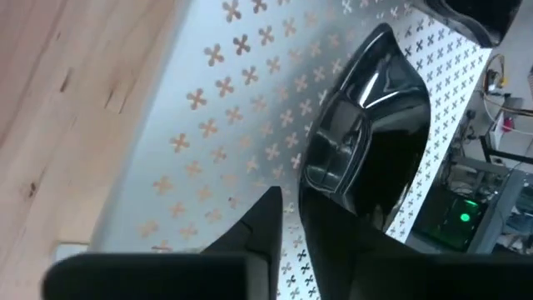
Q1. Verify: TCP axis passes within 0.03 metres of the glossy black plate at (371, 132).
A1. no

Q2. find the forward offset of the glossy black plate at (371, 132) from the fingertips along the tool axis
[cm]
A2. Close to 2.6 centimetres.

